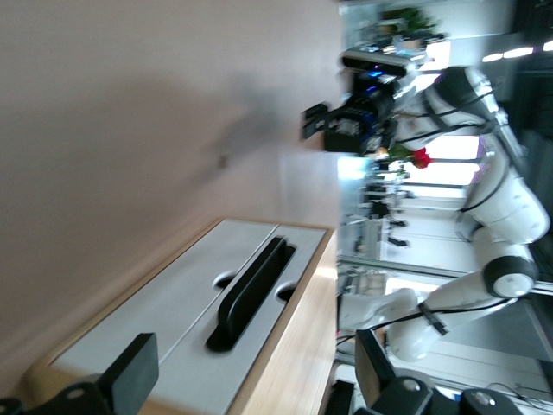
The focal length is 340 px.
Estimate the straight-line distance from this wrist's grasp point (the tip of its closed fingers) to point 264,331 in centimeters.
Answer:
17.1

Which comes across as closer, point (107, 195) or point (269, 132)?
point (107, 195)

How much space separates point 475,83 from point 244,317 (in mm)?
573

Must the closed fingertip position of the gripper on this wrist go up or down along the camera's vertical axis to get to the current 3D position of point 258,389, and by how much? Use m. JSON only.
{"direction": "down", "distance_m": 0.084}

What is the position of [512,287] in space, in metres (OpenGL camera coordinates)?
(0.504, -0.164, -0.716)

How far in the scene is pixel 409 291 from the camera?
989mm

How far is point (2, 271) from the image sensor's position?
0.277m

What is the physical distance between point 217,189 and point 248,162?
12.9 centimetres

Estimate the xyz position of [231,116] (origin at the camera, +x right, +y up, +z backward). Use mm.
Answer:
(-87, 171, -603)

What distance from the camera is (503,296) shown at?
0.731 meters

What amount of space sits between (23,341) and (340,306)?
34.36 inches

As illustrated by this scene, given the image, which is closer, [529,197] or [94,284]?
[94,284]

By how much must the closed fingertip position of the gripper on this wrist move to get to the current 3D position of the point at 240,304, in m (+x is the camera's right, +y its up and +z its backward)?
(-0.028, -0.032, -0.172)

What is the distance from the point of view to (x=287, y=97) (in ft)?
2.831

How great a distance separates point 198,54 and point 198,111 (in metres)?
0.084

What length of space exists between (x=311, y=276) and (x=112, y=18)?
361mm

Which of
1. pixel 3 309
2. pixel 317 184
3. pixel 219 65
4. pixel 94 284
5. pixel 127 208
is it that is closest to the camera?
pixel 3 309

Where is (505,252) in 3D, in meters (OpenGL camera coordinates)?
(0.499, -0.090, -0.733)

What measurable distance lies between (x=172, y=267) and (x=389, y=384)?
1.261ft

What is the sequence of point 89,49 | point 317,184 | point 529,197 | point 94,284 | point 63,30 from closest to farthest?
1. point 63,30
2. point 89,49
3. point 94,284
4. point 529,197
5. point 317,184

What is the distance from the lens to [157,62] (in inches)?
16.58

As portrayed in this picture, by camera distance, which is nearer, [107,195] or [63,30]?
[63,30]

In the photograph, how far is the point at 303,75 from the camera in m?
0.971

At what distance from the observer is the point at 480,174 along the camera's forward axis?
712 mm

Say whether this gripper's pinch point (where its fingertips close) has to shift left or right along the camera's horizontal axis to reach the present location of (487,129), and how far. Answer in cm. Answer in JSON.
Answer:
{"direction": "right", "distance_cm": 41.0}

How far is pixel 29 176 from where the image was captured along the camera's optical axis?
291 millimetres

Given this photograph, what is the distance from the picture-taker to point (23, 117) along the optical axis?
0.926ft
